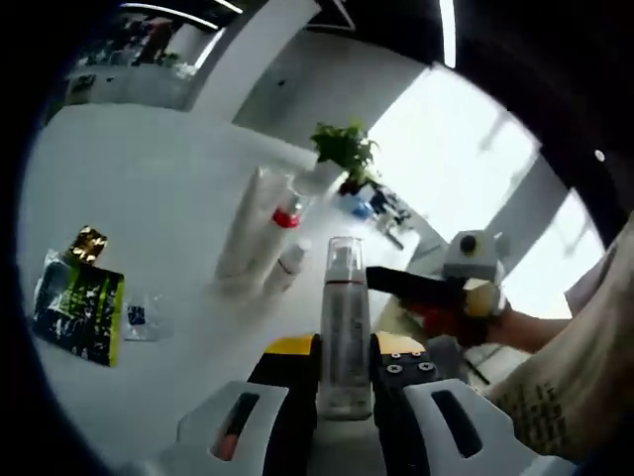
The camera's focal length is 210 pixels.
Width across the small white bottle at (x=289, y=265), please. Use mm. 32 millimeters
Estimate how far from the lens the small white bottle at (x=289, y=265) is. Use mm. 254 millimeters
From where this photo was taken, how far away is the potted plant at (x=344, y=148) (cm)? 93.1 centimeters
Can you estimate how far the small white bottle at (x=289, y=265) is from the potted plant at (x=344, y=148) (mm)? 836 millimeters
